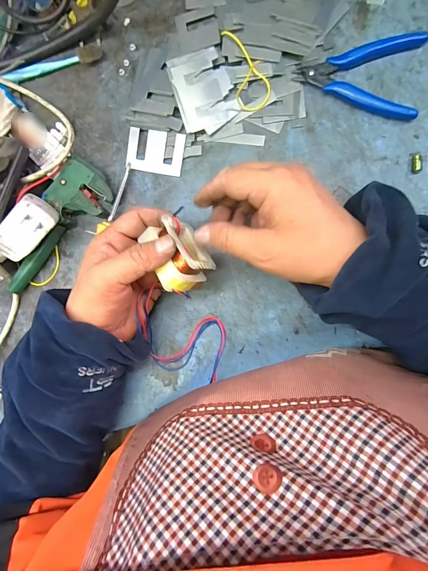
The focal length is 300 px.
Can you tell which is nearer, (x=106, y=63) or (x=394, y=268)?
(x=394, y=268)

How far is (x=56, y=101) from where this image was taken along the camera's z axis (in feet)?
1.189

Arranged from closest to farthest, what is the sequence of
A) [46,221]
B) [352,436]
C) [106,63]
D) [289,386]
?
1. [352,436]
2. [289,386]
3. [46,221]
4. [106,63]

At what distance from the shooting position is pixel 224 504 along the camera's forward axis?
0.169m

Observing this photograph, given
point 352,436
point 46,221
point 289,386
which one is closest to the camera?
point 352,436

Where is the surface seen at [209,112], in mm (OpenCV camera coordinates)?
(-5, -186, 323)

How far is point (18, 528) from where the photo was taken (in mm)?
241

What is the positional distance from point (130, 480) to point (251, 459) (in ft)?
0.314

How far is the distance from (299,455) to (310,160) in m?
0.277

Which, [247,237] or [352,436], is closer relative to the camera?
[352,436]

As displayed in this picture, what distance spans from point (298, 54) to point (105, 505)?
0.438m

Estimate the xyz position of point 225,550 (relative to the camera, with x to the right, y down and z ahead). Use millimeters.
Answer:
(6, 131, 148)

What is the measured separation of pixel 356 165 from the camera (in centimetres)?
31.0

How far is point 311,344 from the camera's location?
317 millimetres

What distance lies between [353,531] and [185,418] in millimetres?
128

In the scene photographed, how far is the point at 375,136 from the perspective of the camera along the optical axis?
30.5 cm

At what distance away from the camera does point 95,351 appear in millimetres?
247

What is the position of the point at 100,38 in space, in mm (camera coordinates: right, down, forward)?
(-133, -288, 351)

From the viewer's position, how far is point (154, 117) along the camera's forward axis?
1.077 feet

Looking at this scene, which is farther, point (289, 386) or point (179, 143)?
point (179, 143)

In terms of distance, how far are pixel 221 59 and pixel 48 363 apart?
1.131ft

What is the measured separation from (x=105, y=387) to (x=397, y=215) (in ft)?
0.923

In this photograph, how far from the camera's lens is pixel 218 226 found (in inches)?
9.49
